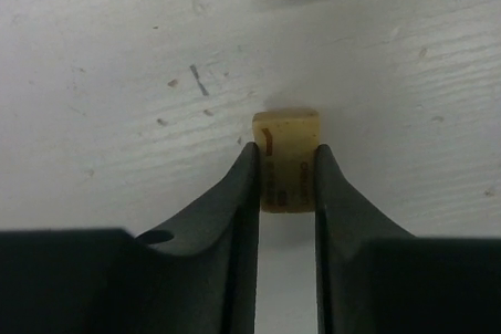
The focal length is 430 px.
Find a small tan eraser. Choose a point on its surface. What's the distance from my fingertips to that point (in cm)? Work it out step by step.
Where the fingertips would meet: at (285, 177), depth ~ 14.8 cm
Small tan eraser: at (286, 135), depth ~ 14.1 cm
Forward = object depth - fingertip depth = 14.1 - 14.8 = -0.7 cm
Right of the fingertips ~ 0.1 cm
Down from the fingertips ~ -1.5 cm
Total distance = sqrt(forward**2 + right**2 + down**2) = sqrt((-0.7)**2 + 0.1**2 + (-1.5)**2) = 1.7 cm
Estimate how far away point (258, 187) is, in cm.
13.0
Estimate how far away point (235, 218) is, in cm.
9.0
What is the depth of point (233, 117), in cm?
15.6
